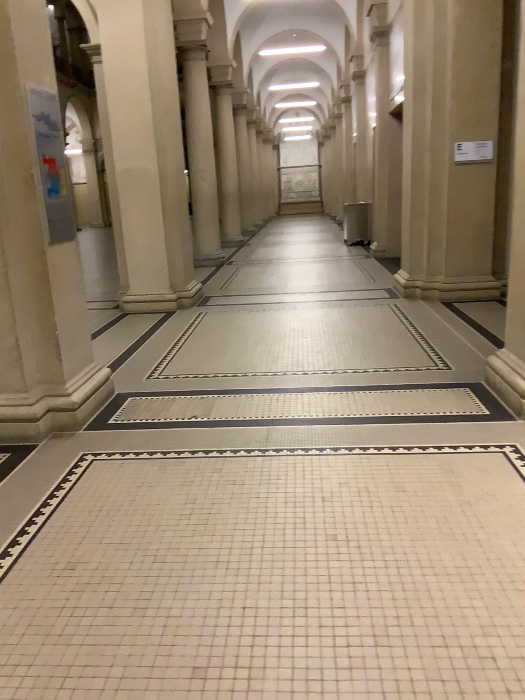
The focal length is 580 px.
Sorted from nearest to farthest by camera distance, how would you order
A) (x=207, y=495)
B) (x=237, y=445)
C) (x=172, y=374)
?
1. (x=207, y=495)
2. (x=237, y=445)
3. (x=172, y=374)

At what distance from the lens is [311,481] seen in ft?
9.51

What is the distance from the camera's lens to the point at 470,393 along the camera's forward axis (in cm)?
392

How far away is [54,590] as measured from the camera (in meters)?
2.17

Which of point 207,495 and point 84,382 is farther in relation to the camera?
point 84,382

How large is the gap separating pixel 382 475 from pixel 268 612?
1.11 meters

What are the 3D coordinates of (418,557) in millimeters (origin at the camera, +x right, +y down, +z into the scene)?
(608, 834, 2242)

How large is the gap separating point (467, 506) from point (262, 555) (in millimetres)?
957

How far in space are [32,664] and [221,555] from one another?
0.77 m

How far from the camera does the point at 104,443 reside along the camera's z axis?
3465mm

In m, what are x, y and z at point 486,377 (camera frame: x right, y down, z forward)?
(1.60, 0.25, 4.11)

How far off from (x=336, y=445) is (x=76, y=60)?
10.0 feet

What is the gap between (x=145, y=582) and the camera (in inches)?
86.3

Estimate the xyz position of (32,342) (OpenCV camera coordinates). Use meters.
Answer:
(-1.42, 0.00, 3.60)

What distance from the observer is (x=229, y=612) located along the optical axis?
2008 mm

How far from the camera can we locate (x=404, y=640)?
1842 millimetres

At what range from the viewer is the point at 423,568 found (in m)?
2.18

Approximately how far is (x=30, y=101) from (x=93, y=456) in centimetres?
215

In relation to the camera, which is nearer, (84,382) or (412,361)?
(84,382)

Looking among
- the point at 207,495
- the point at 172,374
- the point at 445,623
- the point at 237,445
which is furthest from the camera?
the point at 172,374

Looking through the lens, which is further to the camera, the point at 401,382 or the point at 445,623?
the point at 401,382

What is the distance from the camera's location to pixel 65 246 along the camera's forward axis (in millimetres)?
3830

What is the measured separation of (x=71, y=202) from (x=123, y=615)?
9.16 feet
